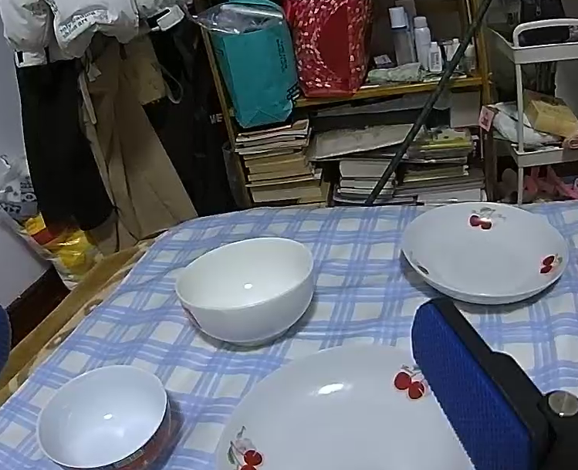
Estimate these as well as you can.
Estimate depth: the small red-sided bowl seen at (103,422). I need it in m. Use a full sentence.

In camera coordinates, the small red-sided bowl seen at (103,422) has a depth of 0.379 metres.

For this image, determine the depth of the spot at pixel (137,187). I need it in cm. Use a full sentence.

From the viewpoint of this photo, the spot at pixel (137,187) is 122.8 centimetres away.

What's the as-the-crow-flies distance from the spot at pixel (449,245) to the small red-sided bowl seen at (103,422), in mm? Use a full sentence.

The spot at pixel (449,245) and the small red-sided bowl seen at (103,422) sit about 408 millimetres from each other.

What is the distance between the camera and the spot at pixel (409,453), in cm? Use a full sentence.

From the lens, the spot at pixel (409,453) is about 32.2 centimetres away.

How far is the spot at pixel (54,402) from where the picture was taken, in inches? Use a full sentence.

The camera is separated from the spot at pixel (54,402) by 13.9 inches.

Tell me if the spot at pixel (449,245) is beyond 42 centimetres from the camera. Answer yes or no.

Yes

